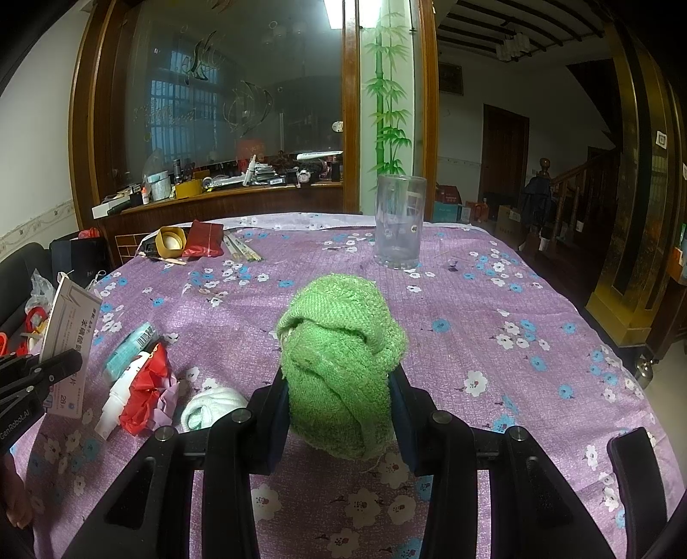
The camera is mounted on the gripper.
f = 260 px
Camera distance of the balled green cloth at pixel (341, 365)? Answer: It's 9.3cm away.
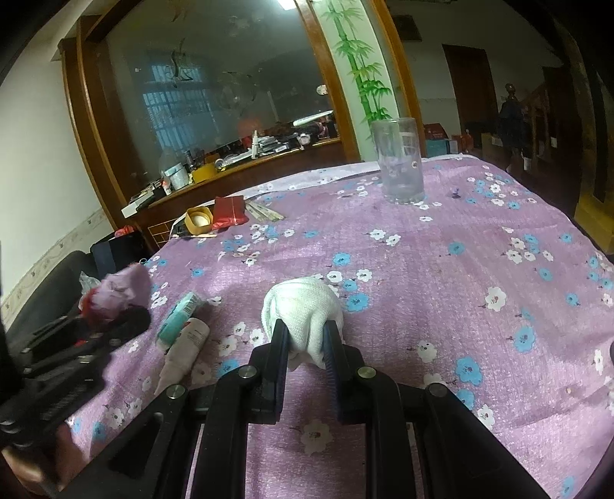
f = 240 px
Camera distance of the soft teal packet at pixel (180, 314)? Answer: It's 23.7cm away.
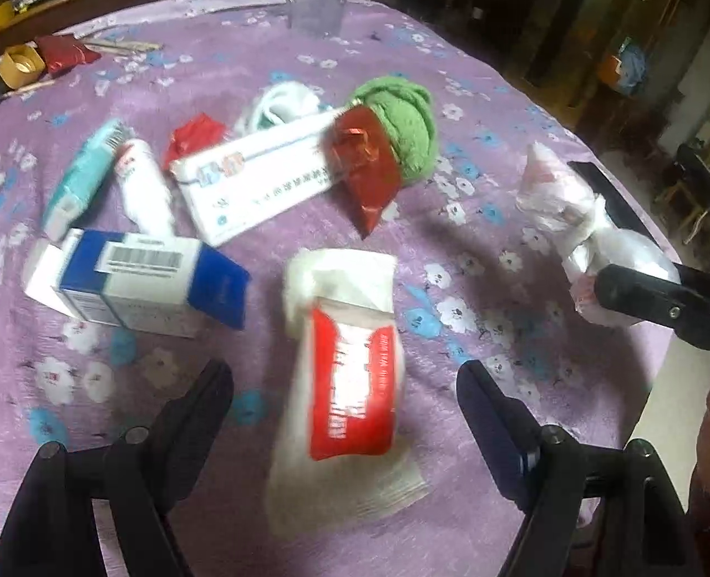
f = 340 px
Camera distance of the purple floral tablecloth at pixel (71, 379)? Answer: It's 12.1cm away.
